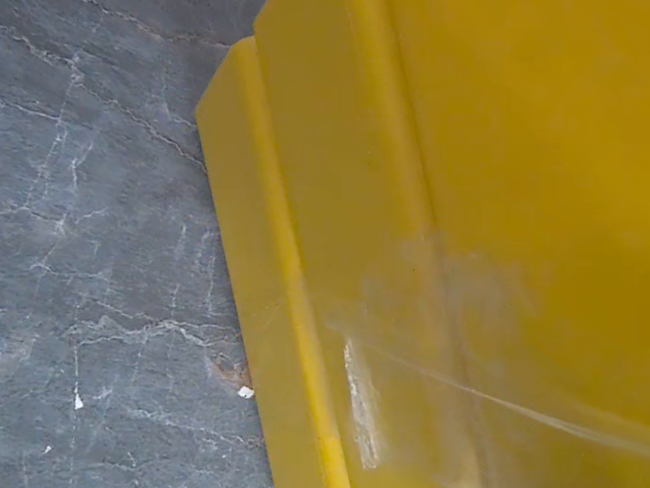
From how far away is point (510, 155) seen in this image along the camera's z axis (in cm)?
10.2

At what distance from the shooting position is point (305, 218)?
0.582ft

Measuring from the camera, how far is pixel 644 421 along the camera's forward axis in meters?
0.08

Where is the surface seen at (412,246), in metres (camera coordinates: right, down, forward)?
(0.020, 0.001, 0.131)

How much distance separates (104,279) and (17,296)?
0.03 m

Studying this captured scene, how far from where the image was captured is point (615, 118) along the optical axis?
83 millimetres

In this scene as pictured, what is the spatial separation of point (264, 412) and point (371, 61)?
151mm

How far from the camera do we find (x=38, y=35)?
26.1 centimetres

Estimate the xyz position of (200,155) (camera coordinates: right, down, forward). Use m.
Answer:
(-0.047, -0.033, 0.275)

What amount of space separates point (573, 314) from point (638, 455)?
2.4 centimetres

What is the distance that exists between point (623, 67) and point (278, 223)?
0.411 ft

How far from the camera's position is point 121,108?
267 millimetres

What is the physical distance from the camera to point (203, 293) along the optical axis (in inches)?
10.44

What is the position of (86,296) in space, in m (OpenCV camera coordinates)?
(-0.082, 0.019, 0.250)

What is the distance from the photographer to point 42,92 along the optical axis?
0.26 metres

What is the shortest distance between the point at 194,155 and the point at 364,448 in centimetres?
14.7

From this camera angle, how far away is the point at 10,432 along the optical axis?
0.23 m
